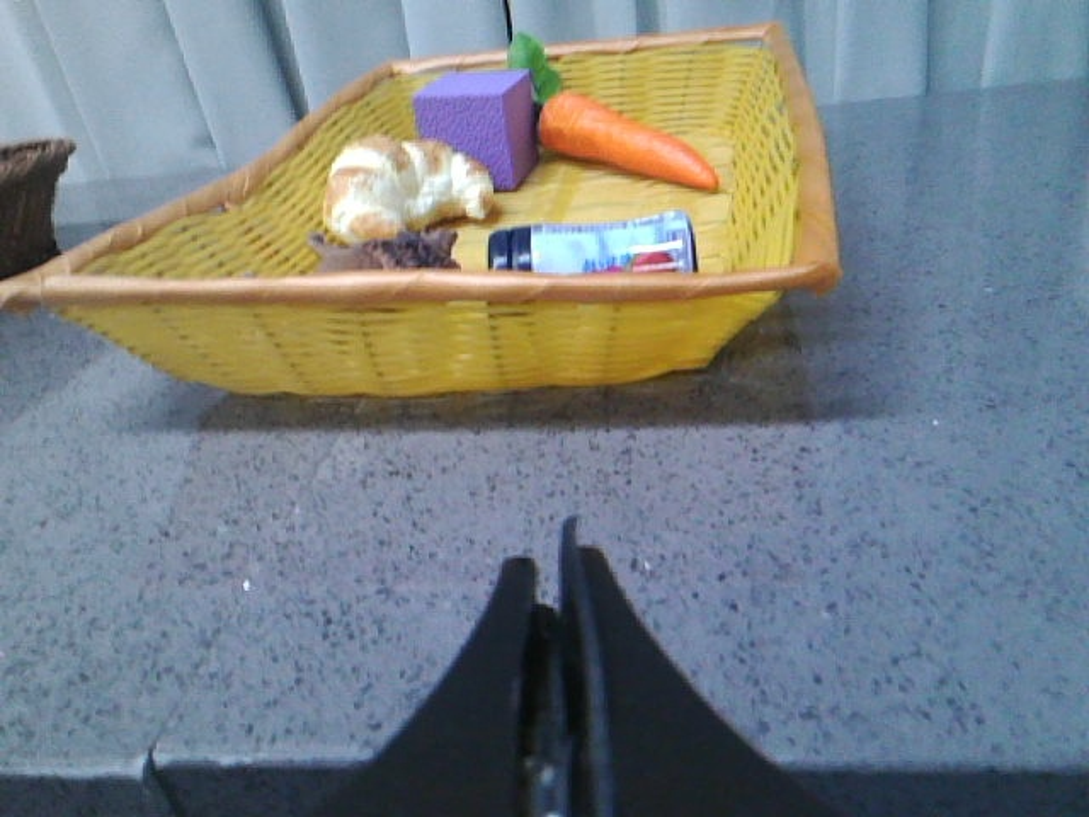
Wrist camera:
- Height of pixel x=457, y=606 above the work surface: 0.0 inches
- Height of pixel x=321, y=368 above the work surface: 1.0 inches
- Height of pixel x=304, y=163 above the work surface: 2.1 inches
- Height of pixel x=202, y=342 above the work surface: 1.5 inches
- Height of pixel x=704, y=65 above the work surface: 2.4 inches
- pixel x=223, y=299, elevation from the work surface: 2.4 inches
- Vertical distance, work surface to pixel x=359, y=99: 2.8 inches
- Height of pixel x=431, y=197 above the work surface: 1.2 inches
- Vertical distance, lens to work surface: 6.3 inches
